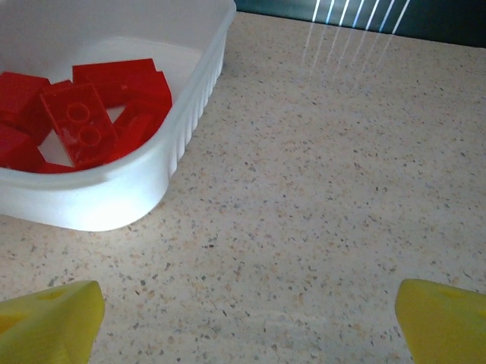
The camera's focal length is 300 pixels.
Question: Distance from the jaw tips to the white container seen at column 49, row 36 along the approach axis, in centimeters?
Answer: 21.5 centimeters.

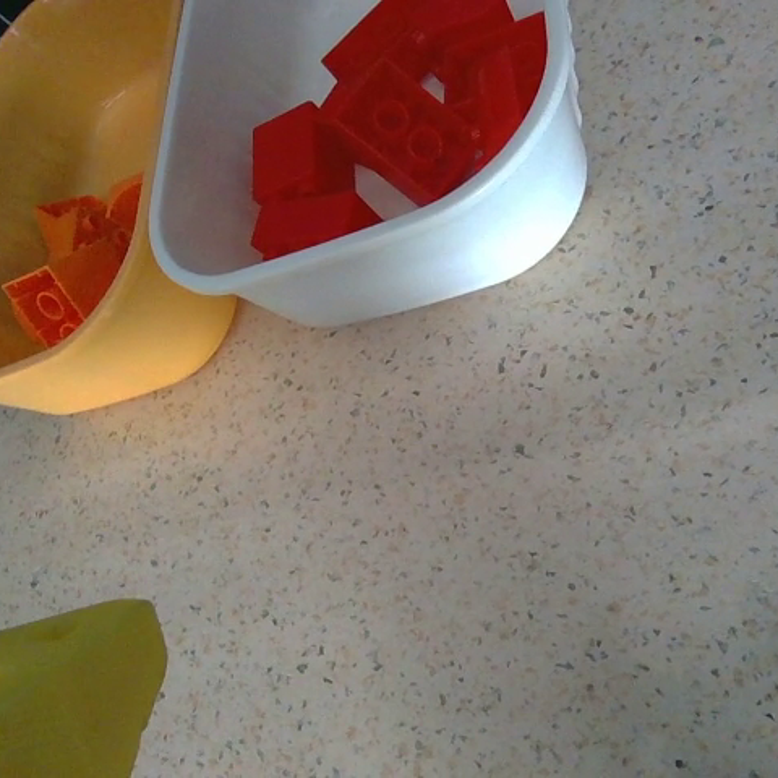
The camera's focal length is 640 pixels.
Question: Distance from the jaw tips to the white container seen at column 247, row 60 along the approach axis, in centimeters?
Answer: 26.6 centimeters.

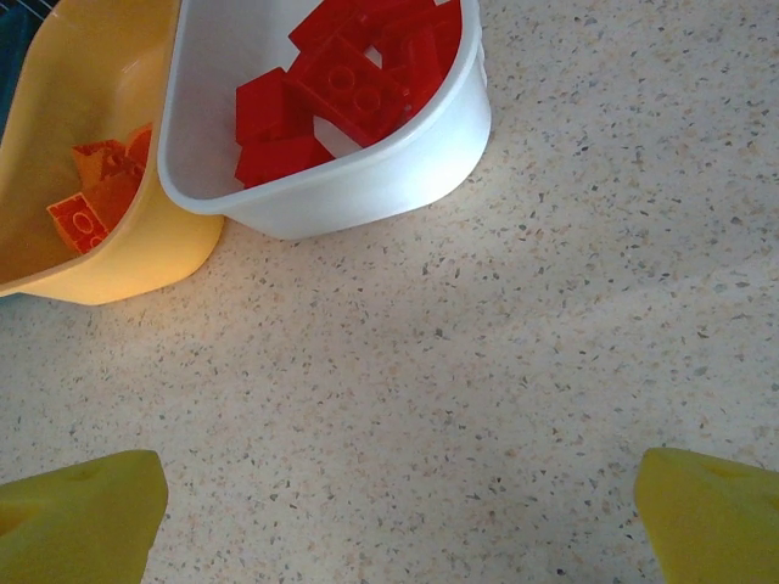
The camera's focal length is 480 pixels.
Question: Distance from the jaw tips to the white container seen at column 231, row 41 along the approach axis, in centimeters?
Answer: 26.2 centimeters.

